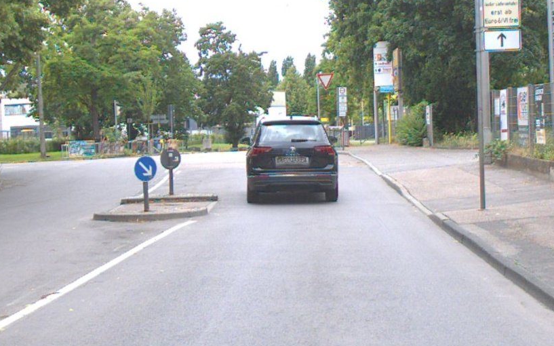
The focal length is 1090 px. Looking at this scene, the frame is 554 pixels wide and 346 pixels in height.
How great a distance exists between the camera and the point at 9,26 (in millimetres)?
36482

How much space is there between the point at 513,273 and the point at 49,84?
64413mm

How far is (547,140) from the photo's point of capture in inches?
900

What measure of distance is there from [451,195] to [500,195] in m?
1.54

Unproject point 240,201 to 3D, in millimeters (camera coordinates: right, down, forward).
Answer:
(-744, 539, 22185)

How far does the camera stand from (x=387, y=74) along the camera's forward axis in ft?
186

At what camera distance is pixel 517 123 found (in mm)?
26116

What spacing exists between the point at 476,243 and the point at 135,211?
8.07 metres

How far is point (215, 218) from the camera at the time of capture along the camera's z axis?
59.8ft

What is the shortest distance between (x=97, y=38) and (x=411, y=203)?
5618cm

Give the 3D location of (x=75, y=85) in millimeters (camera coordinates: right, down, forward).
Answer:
(-13342, -5546, 72679)

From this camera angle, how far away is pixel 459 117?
48.4 meters

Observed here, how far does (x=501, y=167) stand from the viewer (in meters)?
26.3

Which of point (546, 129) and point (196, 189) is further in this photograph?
point (196, 189)

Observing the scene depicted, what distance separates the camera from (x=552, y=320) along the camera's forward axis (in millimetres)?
8837

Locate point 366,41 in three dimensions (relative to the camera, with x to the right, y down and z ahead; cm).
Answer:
(498, -697, 6073)

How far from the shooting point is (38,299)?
10449 mm

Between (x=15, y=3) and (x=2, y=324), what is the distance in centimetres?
2696

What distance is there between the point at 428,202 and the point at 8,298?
1145cm
